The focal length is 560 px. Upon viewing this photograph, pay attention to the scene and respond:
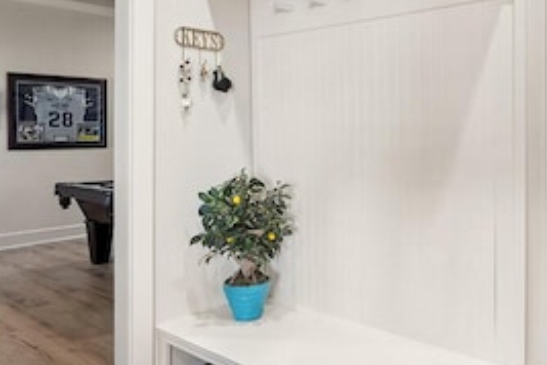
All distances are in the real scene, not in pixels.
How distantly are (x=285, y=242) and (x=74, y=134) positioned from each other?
5.21 meters

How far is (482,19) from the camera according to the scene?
5.31 ft

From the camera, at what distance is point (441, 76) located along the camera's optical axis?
69.2 inches

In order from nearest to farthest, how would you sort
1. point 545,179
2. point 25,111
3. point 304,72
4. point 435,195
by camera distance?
point 545,179, point 435,195, point 304,72, point 25,111

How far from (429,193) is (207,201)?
2.88 feet

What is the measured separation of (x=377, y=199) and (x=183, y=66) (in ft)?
3.11

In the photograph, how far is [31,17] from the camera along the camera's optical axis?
665 cm

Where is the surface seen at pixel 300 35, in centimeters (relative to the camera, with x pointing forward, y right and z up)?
(228, 12, 60)

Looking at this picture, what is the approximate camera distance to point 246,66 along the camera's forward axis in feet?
8.30

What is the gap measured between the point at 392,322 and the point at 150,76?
128 cm

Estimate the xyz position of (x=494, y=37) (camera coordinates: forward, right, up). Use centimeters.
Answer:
(159, 68, 45)

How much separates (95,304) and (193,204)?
238cm

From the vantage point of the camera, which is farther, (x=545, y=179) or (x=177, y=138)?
(x=177, y=138)

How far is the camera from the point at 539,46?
58.6 inches

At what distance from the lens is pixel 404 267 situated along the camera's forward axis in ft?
6.40

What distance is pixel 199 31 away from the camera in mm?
2364

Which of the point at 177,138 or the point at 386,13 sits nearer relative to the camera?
the point at 386,13

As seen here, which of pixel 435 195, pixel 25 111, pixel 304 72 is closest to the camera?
pixel 435 195

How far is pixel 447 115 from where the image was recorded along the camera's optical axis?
1.76 meters

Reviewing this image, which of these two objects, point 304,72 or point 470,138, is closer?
point 470,138

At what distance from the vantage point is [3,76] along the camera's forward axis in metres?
6.53

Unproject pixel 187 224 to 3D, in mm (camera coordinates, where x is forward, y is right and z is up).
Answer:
(2399, -314, -159)

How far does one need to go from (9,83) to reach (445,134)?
583 centimetres
